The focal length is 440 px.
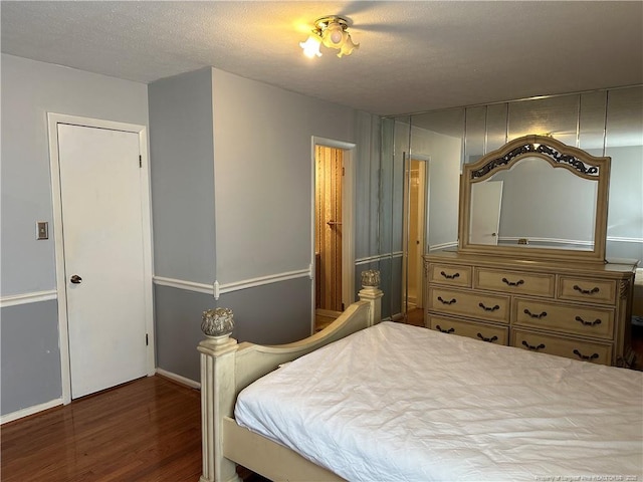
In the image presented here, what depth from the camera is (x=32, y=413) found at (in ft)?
9.41

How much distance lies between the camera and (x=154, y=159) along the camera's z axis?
3.43 metres

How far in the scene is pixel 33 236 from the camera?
2850 mm

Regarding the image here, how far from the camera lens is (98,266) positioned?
10.5 ft

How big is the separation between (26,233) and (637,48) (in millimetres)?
3858

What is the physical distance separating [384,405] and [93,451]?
5.90ft

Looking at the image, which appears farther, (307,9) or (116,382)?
(116,382)

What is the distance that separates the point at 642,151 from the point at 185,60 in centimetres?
351

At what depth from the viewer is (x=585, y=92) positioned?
3506 millimetres

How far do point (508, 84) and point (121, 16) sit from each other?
269 centimetres

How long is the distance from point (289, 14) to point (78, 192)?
77.8 inches

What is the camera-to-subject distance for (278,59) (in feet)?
8.94

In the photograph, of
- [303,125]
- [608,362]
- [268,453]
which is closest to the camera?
[268,453]

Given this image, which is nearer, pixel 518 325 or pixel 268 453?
pixel 268 453

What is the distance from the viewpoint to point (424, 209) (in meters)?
4.79

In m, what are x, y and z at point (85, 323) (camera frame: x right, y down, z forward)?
(-1.69, 0.59, 3.15)

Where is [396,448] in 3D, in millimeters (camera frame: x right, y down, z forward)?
(244, 677, 1433)

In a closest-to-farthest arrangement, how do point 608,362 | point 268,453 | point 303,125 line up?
point 268,453 < point 608,362 < point 303,125

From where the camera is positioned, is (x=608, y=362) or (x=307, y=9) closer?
(x=307, y=9)

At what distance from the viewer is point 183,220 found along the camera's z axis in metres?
3.25

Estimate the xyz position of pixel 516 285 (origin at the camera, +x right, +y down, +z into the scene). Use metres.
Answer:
(1.53, 0.35, 3.44)

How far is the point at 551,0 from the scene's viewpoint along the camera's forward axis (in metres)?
1.93

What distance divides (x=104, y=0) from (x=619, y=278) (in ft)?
11.3
